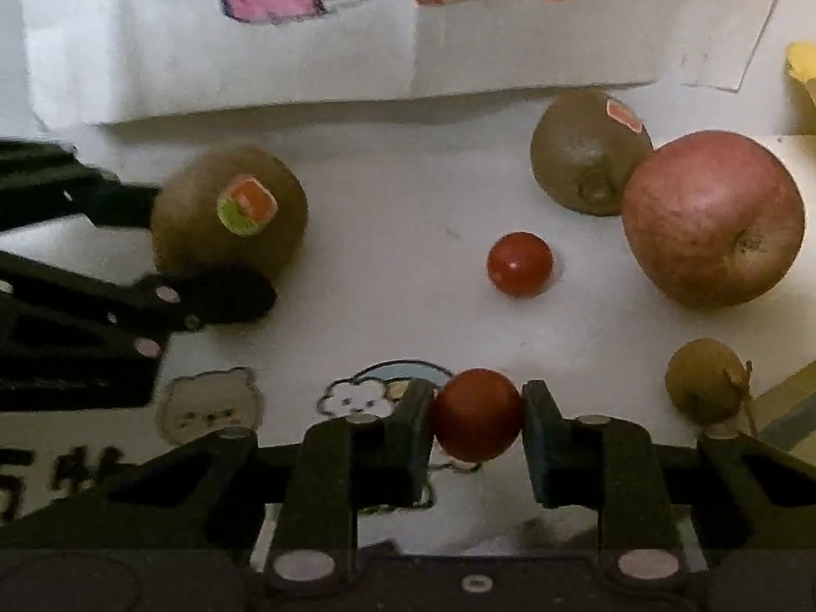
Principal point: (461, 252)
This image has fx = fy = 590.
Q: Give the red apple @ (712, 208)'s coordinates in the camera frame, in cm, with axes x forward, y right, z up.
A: (19.3, 8.3, 1.6)
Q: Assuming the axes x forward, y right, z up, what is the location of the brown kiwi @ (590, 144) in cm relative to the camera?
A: (24.2, 4.8, 4.7)
